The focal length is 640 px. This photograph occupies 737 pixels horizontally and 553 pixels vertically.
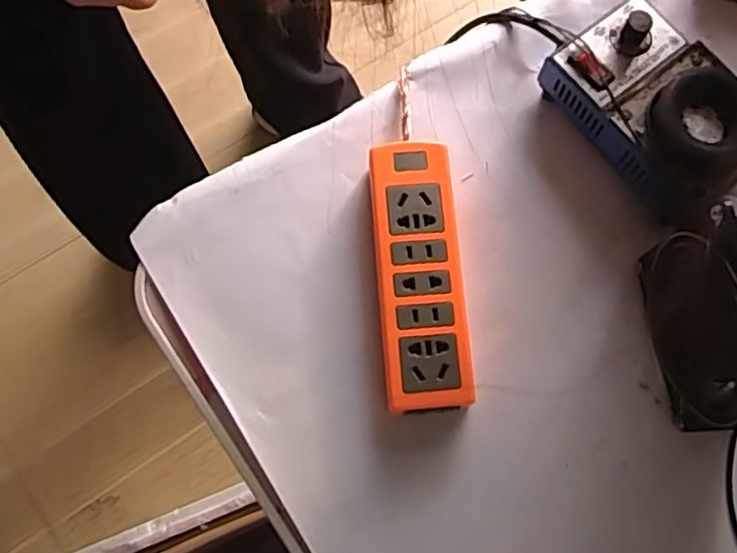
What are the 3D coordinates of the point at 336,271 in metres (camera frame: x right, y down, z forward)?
(-0.022, -0.004, 0.439)

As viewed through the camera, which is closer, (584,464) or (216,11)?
(584,464)

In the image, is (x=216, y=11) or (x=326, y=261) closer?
(x=326, y=261)

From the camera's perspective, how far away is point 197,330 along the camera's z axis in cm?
42.5

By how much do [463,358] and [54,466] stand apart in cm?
69.1

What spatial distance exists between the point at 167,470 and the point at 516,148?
0.69 metres

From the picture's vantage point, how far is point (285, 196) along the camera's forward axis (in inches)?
17.88

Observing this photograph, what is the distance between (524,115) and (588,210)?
0.09 m

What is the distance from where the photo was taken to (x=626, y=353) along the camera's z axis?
0.42 m

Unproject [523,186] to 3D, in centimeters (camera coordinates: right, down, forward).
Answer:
(11.2, -6.5, 45.7)

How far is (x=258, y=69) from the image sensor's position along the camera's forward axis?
2.610 feet

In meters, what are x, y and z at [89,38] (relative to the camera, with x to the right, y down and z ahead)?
(-0.250, -0.214, 0.593)

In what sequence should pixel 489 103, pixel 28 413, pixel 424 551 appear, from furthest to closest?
pixel 28 413 → pixel 489 103 → pixel 424 551

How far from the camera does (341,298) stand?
43.4cm

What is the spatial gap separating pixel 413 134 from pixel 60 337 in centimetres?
67.0

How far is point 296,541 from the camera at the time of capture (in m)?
0.39

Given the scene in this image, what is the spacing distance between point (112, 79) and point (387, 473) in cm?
45.5

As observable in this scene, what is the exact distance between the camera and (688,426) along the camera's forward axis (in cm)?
39.0

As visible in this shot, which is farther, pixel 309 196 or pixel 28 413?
pixel 28 413

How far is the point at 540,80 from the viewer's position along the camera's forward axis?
1.499 ft

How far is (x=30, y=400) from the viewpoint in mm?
879

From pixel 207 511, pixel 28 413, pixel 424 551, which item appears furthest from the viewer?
pixel 28 413

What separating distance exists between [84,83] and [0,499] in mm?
636
